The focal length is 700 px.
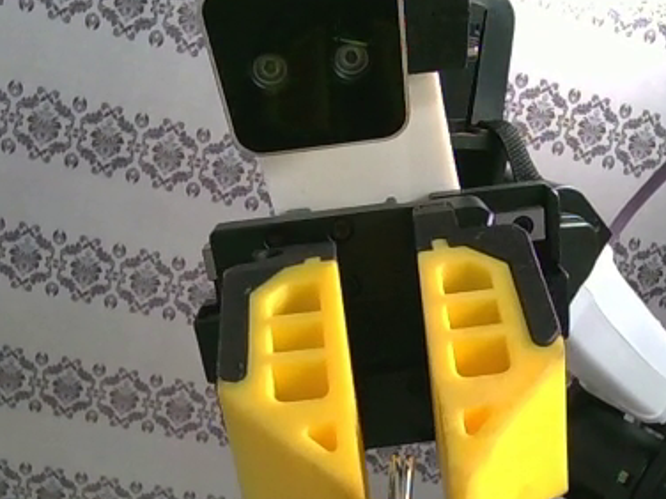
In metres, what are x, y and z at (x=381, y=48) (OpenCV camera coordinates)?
(0.012, -0.046, 0.163)

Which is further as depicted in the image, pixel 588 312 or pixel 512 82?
pixel 512 82

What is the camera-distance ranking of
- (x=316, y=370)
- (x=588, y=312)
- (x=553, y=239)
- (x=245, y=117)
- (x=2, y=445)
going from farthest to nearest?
(x=2, y=445) > (x=588, y=312) > (x=553, y=239) > (x=245, y=117) > (x=316, y=370)

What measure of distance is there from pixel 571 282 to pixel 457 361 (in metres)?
0.18

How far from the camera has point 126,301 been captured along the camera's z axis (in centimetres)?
74.6

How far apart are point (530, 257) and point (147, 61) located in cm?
61.2

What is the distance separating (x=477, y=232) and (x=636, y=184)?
65.0cm

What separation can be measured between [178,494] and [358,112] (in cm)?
71.9

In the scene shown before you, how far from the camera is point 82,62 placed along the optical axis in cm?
69.3

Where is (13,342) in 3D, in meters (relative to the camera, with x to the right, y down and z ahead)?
(-0.332, 0.098, 0.752)

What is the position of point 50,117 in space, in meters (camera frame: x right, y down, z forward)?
(-0.270, -0.126, 0.703)

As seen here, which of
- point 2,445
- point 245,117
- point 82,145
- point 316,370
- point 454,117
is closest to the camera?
point 316,370

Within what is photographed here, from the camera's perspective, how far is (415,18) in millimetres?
160

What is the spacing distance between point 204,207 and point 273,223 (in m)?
0.56

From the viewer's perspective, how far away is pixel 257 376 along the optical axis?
13.3 cm

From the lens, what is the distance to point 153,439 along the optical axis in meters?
0.78

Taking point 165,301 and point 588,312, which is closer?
point 588,312

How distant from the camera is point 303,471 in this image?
11.9 centimetres

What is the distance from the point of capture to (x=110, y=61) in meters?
0.69

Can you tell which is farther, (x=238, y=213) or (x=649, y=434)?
(x=238, y=213)

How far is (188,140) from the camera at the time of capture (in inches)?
27.98

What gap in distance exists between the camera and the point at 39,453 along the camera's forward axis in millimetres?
779

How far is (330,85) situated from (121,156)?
0.58m
